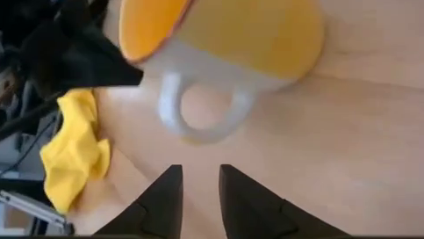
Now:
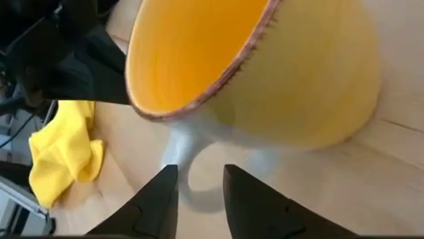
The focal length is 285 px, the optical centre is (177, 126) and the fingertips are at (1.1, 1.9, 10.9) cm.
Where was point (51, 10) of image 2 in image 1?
[52, 16]
